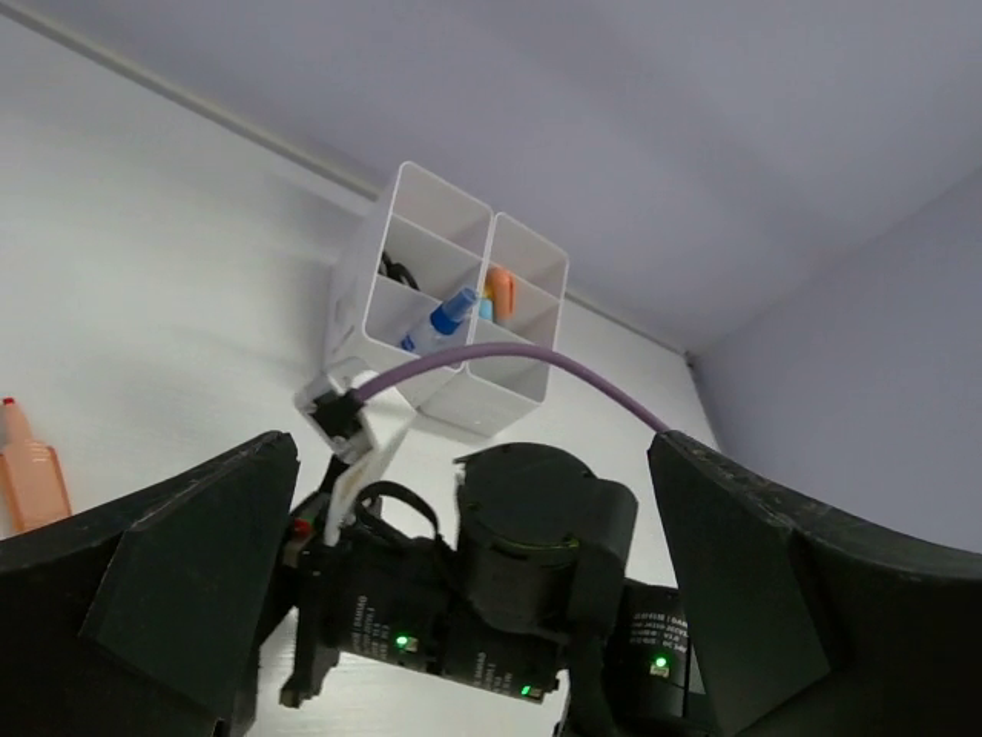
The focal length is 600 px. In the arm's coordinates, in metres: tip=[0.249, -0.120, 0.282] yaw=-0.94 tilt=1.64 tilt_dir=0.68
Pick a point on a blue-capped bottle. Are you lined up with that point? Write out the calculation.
Blue-capped bottle: at (434, 330)
Where the gripper would land if it went straight down: (154, 701)
Error right in the image: about 0.086 m
Error up in the image: about 0.253 m
Image right, in the arm's axes = (cos(yaw), sin(yaw)) = (cos(-0.94), sin(-0.94)) = (0.590, -0.808)
Image up, in the arm's axes = (-sin(yaw), cos(yaw)) = (0.808, 0.590)
Move = error right * image right + error up * image up = 0.086 * (0.590, -0.808) + 0.253 * (0.808, 0.590) = (0.255, 0.080) m
New position = tip + move = (0.249, -0.120) + (0.255, 0.080) = (0.504, -0.040) m
Length of the move = sqrt(0.255^2 + 0.080^2) = 0.267 m
Lined up (within 0.02 m)? 0.267 >= 0.02, so no
